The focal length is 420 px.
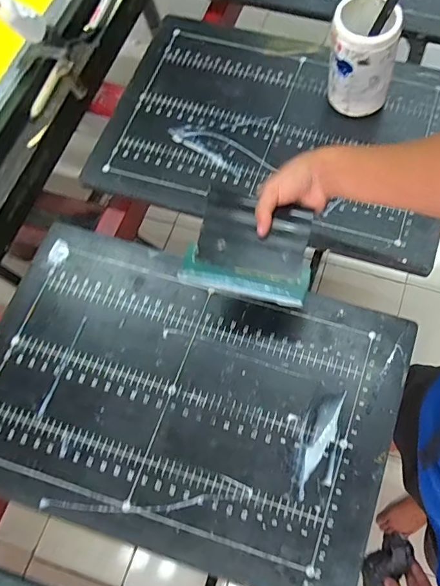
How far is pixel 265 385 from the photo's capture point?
575 millimetres

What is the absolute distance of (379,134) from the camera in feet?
2.39

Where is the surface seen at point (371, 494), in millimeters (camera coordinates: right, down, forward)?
(199, 265, 491)

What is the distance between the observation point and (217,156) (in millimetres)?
751

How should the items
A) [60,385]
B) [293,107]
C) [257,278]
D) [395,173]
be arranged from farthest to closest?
[293,107], [60,385], [257,278], [395,173]

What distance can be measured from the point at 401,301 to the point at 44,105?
1212 millimetres

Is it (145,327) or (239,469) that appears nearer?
(239,469)

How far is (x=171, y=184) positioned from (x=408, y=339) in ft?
1.52

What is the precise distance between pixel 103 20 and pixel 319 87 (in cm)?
46.1

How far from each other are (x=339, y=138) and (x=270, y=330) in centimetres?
36.8

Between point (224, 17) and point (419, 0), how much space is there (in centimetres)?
39.8

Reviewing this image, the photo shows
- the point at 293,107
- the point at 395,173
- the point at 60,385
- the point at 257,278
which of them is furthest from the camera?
the point at 293,107

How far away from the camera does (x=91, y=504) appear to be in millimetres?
563

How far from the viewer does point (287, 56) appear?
2.672 feet

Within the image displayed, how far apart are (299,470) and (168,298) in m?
0.32

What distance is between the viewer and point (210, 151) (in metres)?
0.76

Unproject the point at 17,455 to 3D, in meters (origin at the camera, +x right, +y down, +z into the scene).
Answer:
(-0.266, 0.227, 0.607)

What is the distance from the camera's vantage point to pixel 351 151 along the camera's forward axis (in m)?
0.49

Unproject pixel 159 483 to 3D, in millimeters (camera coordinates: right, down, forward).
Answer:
(-75, 257, 554)

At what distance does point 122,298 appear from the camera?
674 millimetres

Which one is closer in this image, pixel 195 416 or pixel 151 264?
pixel 195 416

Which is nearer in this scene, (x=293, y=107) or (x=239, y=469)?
(x=239, y=469)

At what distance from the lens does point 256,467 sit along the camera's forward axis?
1.760 ft
